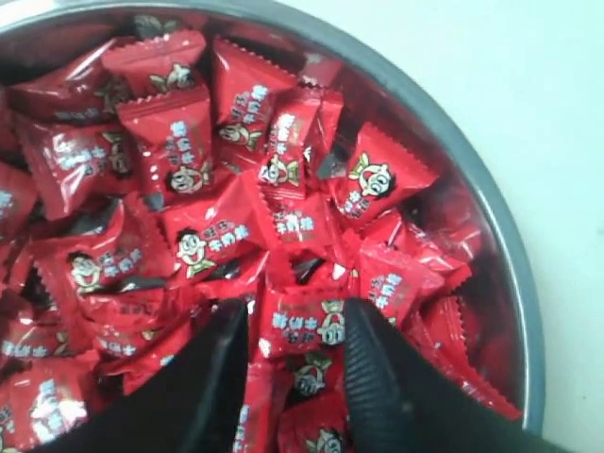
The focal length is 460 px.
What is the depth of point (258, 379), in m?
0.14
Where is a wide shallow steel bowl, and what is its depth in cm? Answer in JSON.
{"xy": [44, 33], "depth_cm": 13.5}
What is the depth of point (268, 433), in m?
0.14
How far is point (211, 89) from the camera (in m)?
0.15
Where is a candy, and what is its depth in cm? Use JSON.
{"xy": [156, 65], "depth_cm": 14.0}
